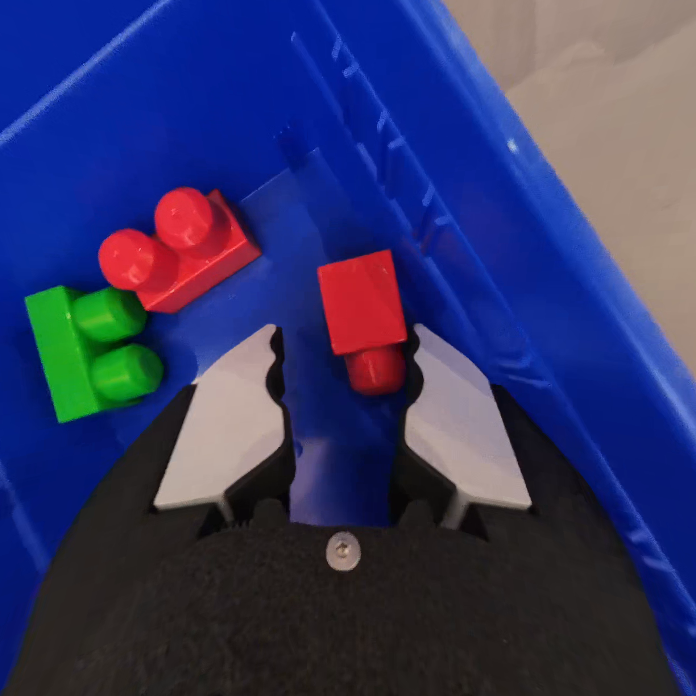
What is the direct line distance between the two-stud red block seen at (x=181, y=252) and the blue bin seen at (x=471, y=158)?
126 mm
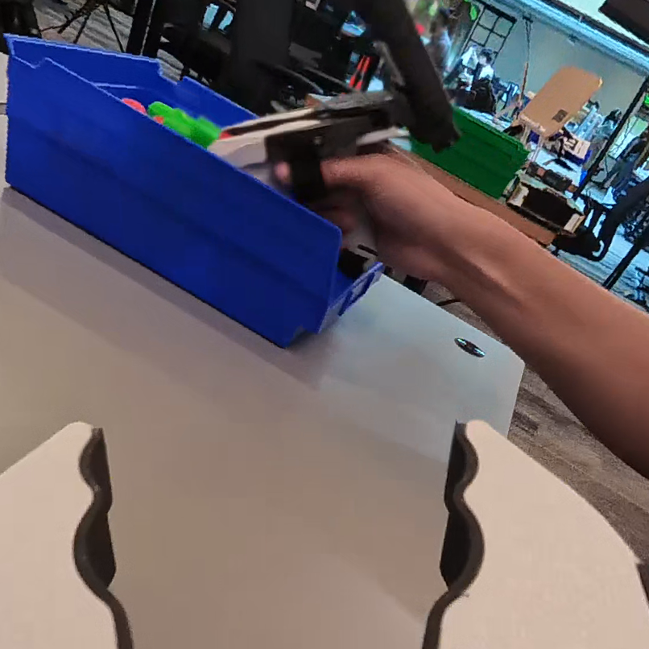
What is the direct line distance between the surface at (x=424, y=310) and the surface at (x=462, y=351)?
82 mm
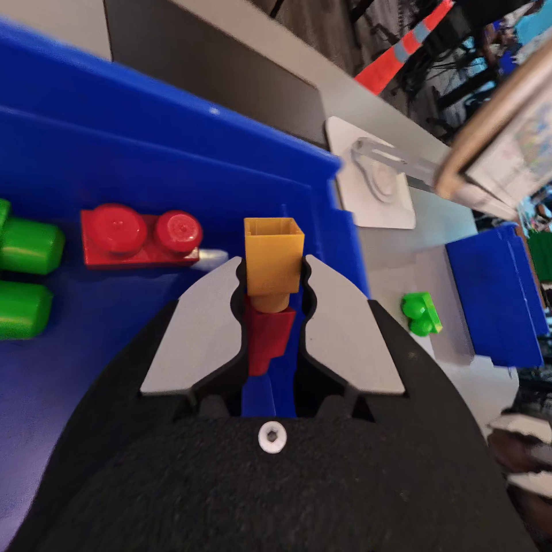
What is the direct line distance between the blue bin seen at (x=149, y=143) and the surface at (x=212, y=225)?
86 mm
